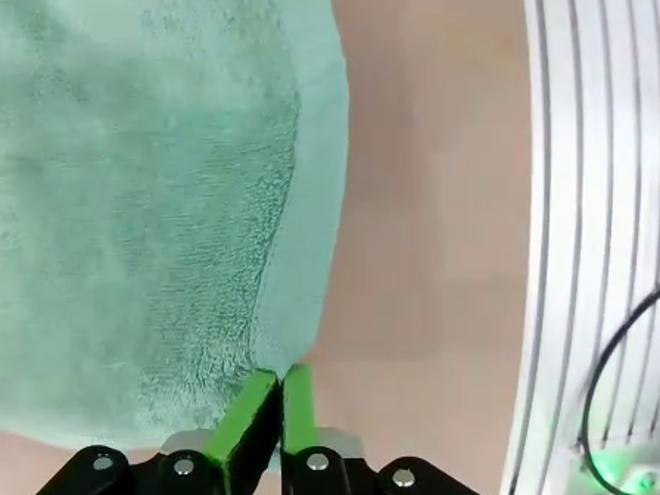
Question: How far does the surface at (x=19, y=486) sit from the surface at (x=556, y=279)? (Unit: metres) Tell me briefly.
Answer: Taking depth into account, the surface at (x=556, y=279) and the surface at (x=19, y=486) are 0.378 m apart.

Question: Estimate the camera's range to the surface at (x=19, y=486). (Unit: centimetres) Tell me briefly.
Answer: In camera coordinates, the surface at (x=19, y=486) has a depth of 22.4 cm.

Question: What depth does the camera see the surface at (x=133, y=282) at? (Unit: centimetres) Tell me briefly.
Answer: The z-distance from the camera to the surface at (x=133, y=282) is 20.5 cm.

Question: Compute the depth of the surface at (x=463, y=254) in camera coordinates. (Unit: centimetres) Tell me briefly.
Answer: The surface at (x=463, y=254) lies at roughly 22.7 cm from the camera.

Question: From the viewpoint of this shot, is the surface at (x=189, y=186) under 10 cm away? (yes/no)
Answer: no

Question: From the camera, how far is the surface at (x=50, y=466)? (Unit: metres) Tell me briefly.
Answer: The z-distance from the camera to the surface at (x=50, y=466) is 0.222 m.

